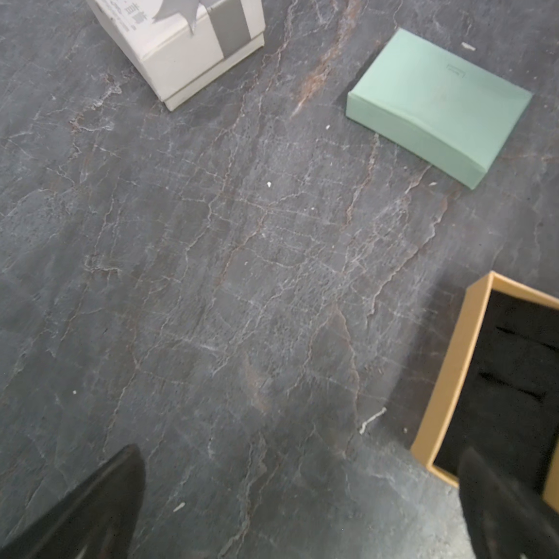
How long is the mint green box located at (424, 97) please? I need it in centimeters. 7.9
